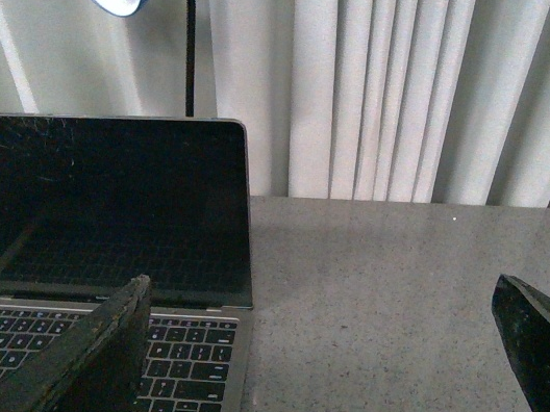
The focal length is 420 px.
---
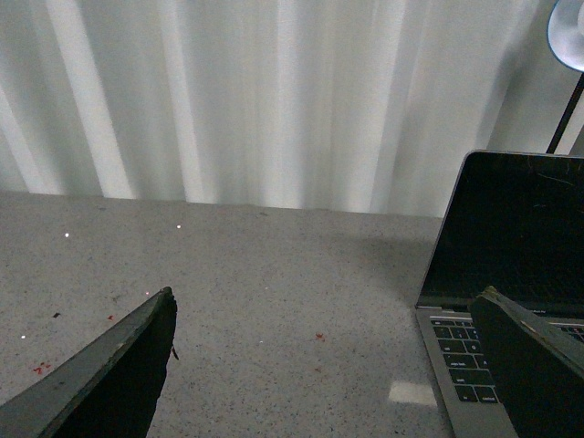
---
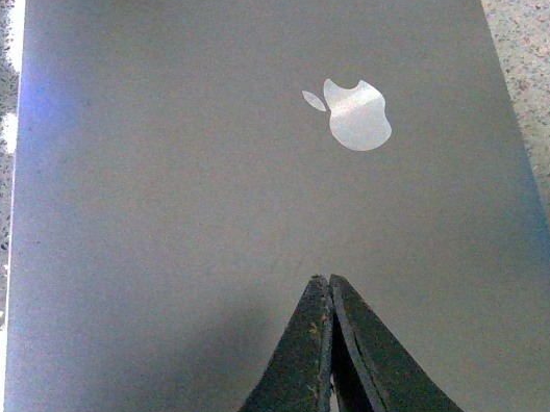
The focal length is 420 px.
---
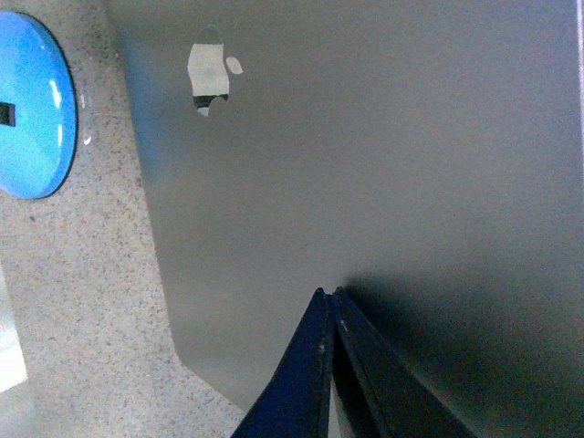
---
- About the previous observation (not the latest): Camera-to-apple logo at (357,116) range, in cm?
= 20
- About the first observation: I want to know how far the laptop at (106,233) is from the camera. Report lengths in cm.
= 38
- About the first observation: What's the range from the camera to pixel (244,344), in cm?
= 39
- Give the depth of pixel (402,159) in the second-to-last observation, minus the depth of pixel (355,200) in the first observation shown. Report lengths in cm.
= -43
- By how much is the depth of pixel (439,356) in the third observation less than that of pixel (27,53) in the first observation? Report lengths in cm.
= 36
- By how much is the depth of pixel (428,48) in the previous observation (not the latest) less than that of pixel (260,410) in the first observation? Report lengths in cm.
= 13
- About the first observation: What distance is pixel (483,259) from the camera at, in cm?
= 51
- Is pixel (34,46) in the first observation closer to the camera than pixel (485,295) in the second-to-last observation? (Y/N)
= N
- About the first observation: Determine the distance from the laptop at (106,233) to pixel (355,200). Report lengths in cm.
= 37
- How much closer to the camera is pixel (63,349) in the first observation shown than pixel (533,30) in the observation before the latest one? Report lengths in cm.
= 16
